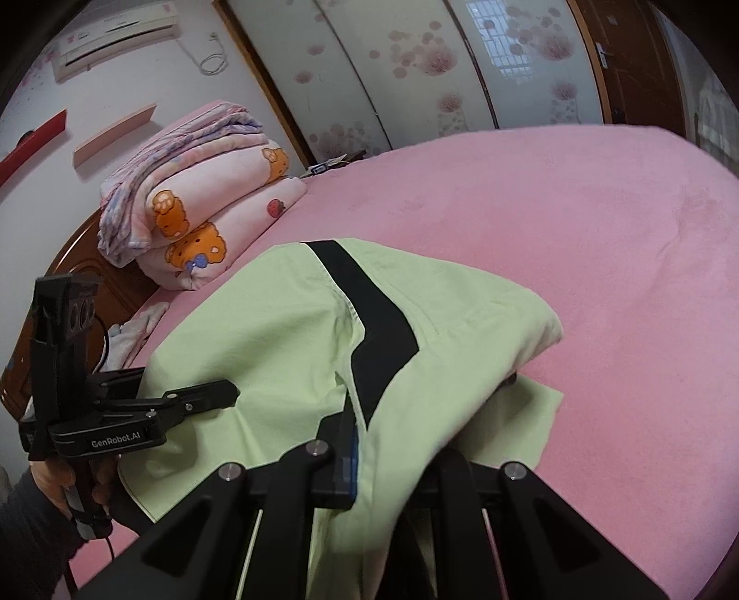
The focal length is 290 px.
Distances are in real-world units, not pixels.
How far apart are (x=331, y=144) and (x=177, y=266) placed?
5.002ft

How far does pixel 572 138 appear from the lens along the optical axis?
1.767 ft

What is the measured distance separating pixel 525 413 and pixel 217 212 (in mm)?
930

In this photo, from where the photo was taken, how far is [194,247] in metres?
0.708

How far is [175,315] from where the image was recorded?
664 mm

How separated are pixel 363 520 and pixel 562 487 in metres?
0.152

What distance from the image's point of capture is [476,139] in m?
0.776

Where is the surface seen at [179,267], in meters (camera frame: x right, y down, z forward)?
(-0.607, -0.161, 0.744)

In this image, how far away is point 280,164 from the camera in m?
0.940

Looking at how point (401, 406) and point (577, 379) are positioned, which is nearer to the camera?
point (401, 406)

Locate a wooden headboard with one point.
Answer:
(120, 297)

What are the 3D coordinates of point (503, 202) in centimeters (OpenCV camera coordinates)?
(23.0, -19.7, 41.2)

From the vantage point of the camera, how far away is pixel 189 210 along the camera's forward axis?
25.37 inches

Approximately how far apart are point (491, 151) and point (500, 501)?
83.2 centimetres

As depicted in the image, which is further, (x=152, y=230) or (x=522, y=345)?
(x=152, y=230)

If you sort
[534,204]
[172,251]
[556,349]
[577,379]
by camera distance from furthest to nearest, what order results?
[172,251] → [534,204] → [556,349] → [577,379]

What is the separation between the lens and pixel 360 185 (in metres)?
0.792

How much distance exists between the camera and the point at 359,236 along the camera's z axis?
52.5 centimetres
